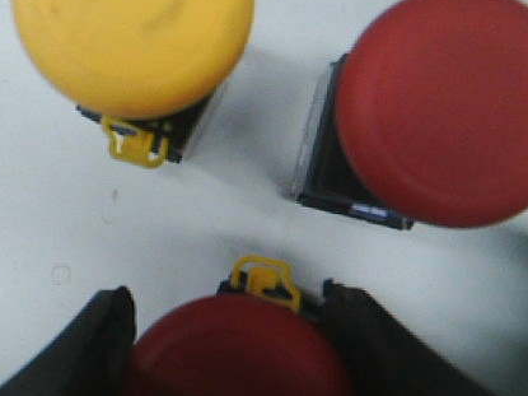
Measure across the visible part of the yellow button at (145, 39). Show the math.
Actual size ≈ 3.6 cm
Edges: (20, 39), (248, 39)
Size in pixels = 248 − 20 = 228 px
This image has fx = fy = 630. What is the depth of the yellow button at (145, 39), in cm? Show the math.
Depth = focal length × actual size ÷ size in pixels = 630 × 3.6 ÷ 228 = 9.9 cm
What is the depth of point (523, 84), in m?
0.098
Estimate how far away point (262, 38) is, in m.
0.175
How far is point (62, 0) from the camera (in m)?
0.097
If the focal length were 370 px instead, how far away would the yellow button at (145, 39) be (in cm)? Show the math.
Depth = focal length × actual size ÷ size in pixels = 370 × 3.6 ÷ 228 = 5.8 cm
